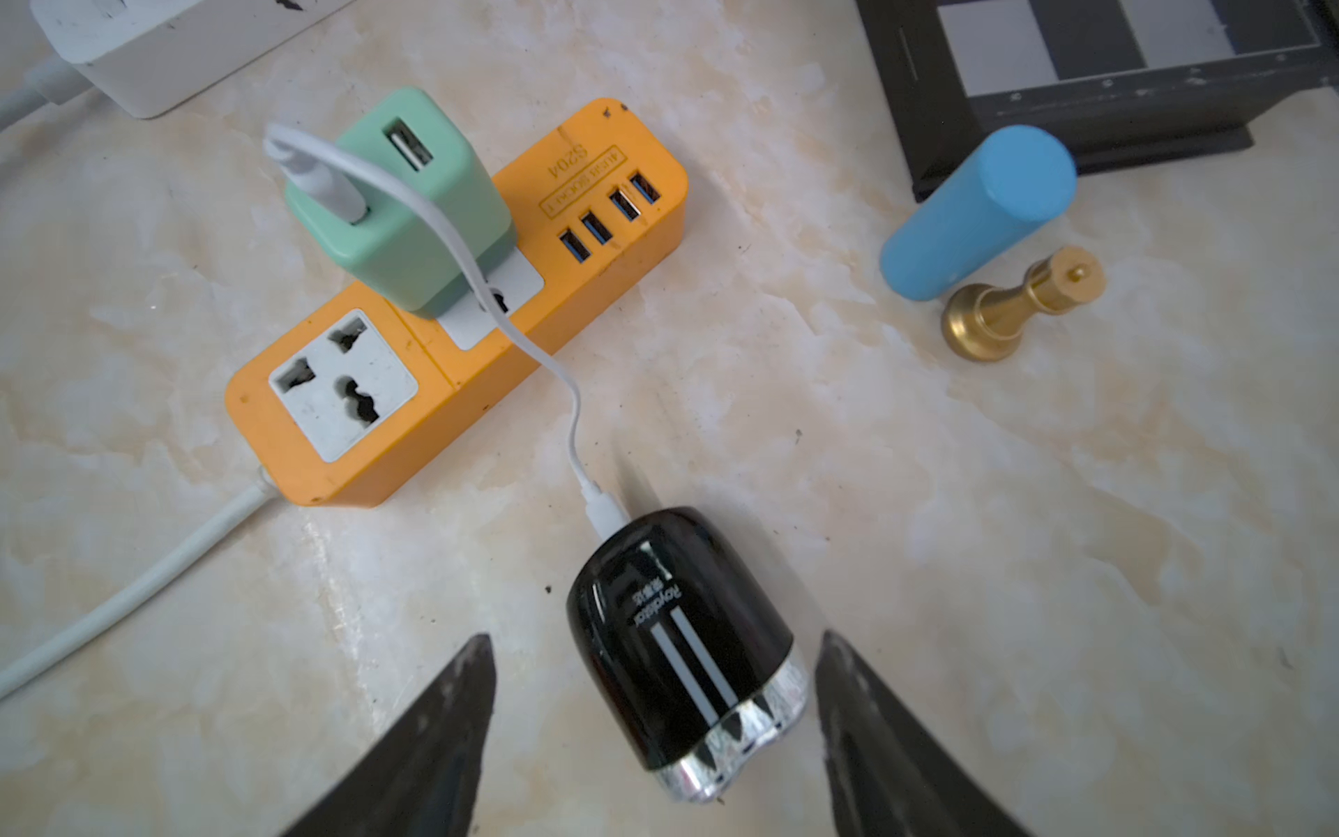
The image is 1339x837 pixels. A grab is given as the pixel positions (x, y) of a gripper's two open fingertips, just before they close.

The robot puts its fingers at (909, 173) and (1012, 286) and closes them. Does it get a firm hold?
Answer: Yes

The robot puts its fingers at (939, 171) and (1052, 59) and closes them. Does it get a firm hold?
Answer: No

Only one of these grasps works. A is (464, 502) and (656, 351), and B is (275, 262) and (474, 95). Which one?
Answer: B

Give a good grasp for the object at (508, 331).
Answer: [[278, 246], [476, 112]]

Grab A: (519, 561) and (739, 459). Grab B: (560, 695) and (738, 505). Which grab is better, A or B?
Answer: B

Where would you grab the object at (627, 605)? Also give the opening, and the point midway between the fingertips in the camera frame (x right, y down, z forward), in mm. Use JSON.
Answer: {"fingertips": [[576, 709], [767, 547]], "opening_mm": 79, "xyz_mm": [7, 70, 156]}

